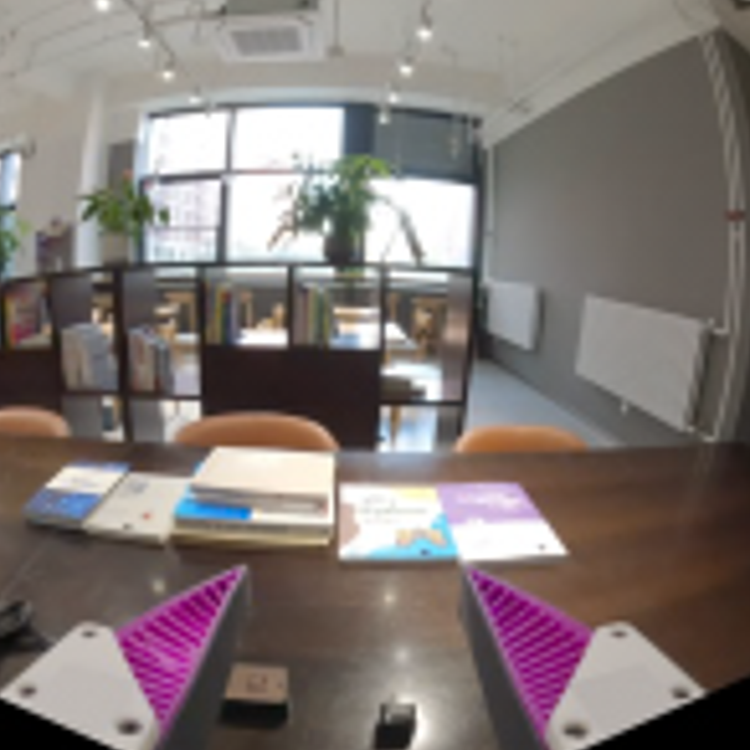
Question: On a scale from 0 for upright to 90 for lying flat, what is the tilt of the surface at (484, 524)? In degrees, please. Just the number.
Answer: 89

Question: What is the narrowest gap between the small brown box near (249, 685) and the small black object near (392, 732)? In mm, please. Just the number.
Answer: 97

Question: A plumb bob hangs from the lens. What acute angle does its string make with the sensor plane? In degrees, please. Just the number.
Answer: 14

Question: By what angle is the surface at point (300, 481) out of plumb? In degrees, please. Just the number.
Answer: 89

